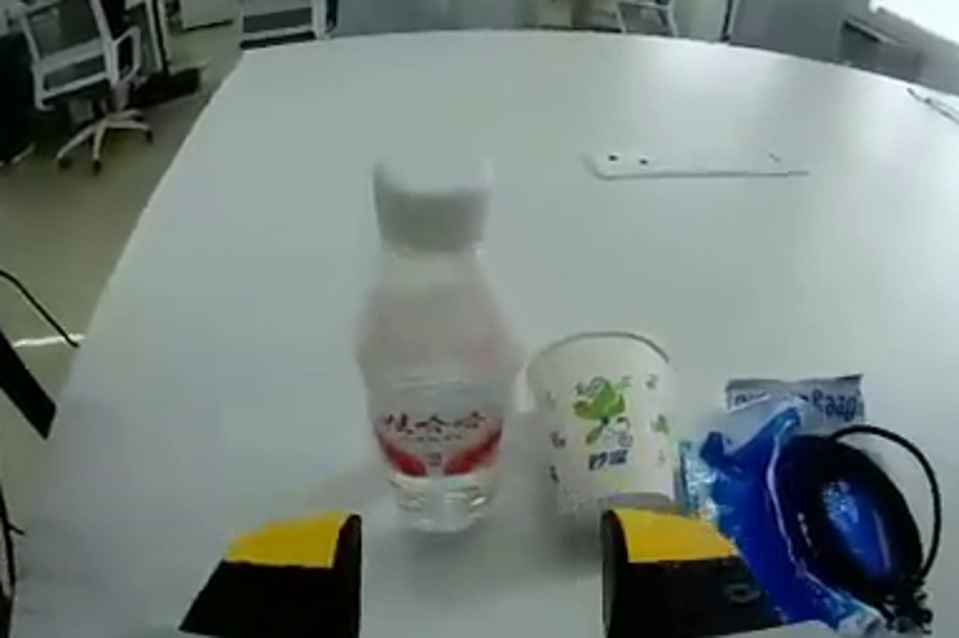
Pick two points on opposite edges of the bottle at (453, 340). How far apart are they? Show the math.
True size: about 4.5 cm
Endpoints: (361, 355), (507, 332)
Size in the image = sqrt((507 - 361)^2 + (355 - 332)^2) = 148 px
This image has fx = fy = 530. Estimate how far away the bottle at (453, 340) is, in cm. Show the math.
Distance = focal length * true size / size in the image = 530 * 4.5 / 148 = 16.1 cm
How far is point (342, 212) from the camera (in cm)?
43.7
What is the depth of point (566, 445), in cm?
21.9
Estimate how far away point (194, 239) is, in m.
0.401
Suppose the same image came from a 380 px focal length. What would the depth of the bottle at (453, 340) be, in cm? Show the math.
Distance = focal length * true size / size in the image = 380 * 4.5 / 148 = 11.6 cm
